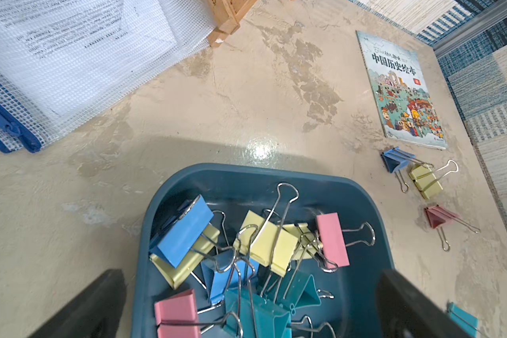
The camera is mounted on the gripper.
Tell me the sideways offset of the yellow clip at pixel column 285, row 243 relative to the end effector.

Right by 2.8 cm.

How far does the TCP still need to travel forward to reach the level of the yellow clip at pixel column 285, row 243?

Roughly 10.4 cm.

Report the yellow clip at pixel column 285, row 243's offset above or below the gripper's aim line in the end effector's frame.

Down by 9.9 cm.

